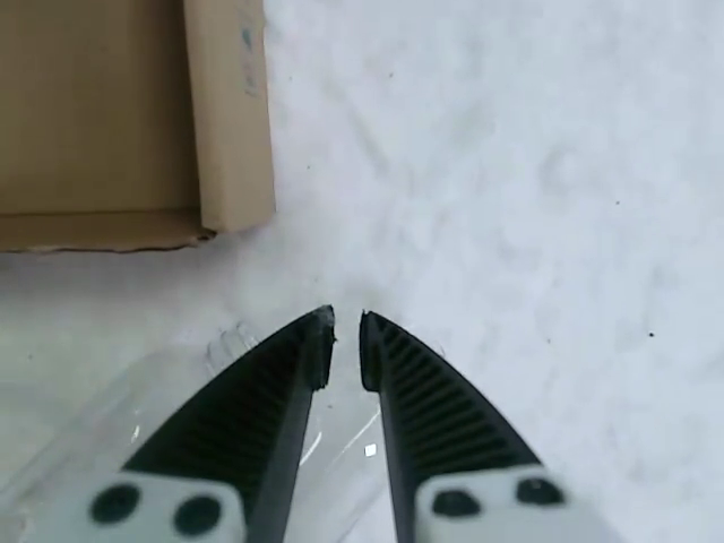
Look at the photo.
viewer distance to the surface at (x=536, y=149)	156 millimetres
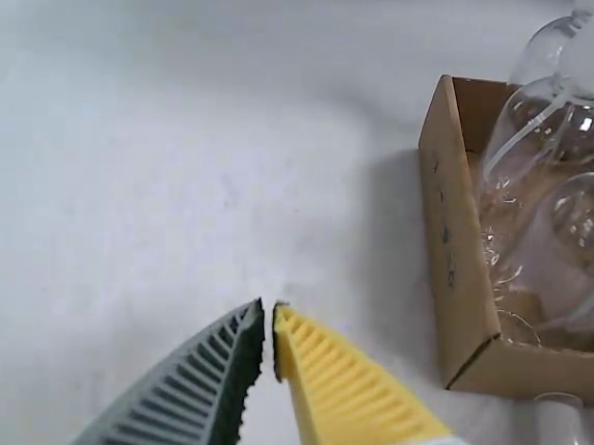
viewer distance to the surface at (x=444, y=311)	231 millimetres
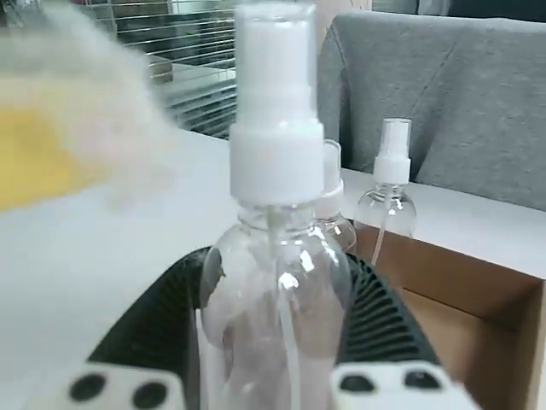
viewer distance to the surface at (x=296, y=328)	103 millimetres
